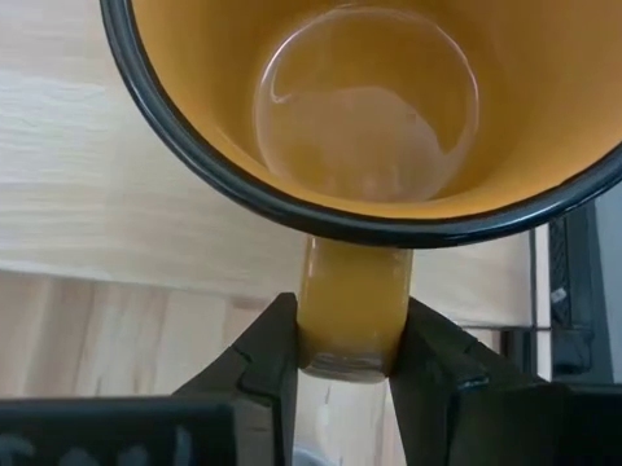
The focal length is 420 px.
Q1. What's the camera's distance to the surface at [113, 71]? Tell me briefly.
A1. Looks like 18.5 cm.

Q2. Does the surface at [5, 297] appear closer to the camera than the surface at [534, 18] in this picture?
A2. No

Q3. How far into the scene is the surface at [222, 312], counting from the camera? Answer in a sentence.
A3. It's 31.6 cm away.

Q4. Need the farther of the surface at [64, 332] and the surface at [570, 426] from the camera. Answer in a sentence.
A4. The farther one is the surface at [64, 332].

Q5. So how far away from us is the surface at [104, 330] in this picture? Tell me briefly.
A5. Around 29.7 cm.

